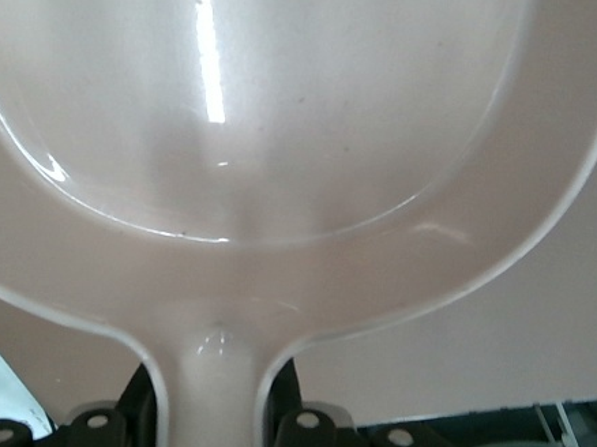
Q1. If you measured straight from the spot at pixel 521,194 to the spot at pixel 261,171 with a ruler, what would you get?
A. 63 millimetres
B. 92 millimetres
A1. B

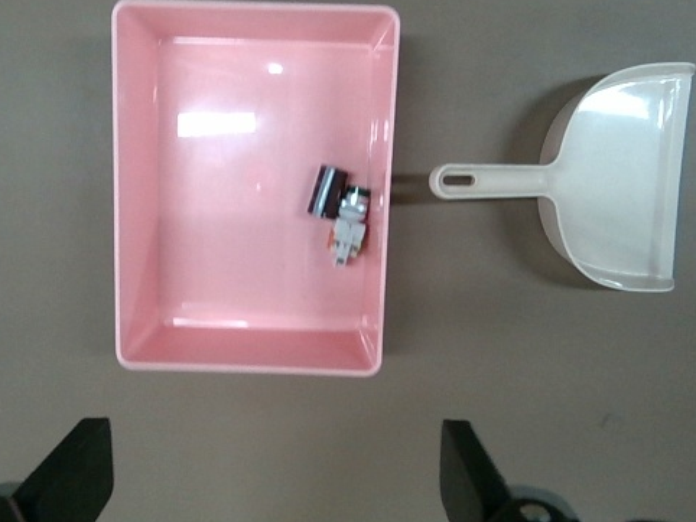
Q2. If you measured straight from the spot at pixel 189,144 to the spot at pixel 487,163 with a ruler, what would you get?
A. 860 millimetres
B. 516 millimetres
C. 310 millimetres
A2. C

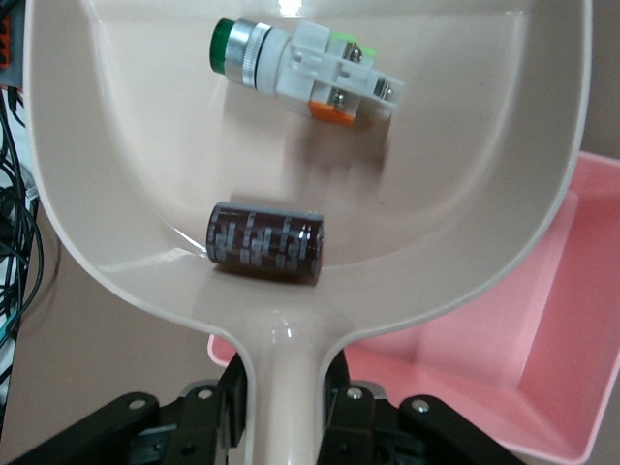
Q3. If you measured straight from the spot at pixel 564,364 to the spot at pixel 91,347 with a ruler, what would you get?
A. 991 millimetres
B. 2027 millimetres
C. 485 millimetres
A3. C

